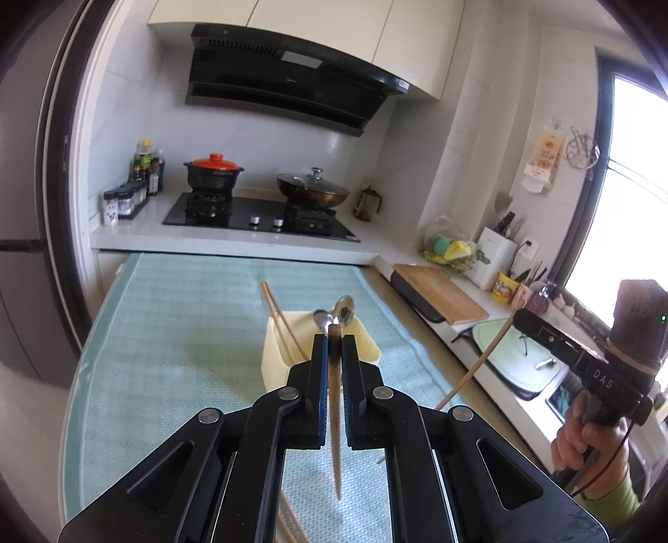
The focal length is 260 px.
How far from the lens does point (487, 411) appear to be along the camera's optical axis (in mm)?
461

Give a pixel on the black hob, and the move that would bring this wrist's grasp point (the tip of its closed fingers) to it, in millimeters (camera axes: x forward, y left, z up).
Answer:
[259,217], offset (731, 253, 241)

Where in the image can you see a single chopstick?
(335,439)

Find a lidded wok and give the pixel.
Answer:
(313, 190)

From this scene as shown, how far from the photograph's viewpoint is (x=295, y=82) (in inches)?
33.41

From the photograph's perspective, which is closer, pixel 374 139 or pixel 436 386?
pixel 436 386

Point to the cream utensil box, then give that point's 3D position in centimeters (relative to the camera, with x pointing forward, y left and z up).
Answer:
[363,338], at (42.0, -5.3, -10.3)

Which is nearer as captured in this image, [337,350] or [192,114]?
[337,350]

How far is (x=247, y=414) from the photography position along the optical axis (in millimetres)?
70

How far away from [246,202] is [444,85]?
1.07 m

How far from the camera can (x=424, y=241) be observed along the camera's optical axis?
1087 millimetres

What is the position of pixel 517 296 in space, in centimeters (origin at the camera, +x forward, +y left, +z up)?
(85.7, -75.8, -8.2)

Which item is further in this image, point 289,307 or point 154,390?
point 289,307

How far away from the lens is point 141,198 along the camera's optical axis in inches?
29.93

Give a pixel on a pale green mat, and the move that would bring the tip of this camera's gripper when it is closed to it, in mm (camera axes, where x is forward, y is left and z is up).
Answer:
(175, 334), offset (308, 311, -81)

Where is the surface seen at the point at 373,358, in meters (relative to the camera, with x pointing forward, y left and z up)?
(0.382, -0.064, -0.126)

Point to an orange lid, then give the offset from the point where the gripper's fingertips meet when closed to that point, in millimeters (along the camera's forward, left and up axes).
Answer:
[215, 163], offset (679, 427, 447)

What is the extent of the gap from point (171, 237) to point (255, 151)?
0.68 m

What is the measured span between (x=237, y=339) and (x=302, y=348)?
162 mm

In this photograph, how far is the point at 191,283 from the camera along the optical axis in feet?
1.94

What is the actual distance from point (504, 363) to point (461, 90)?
1.04 m

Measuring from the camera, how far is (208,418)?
0.203 ft

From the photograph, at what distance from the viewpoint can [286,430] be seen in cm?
6.5
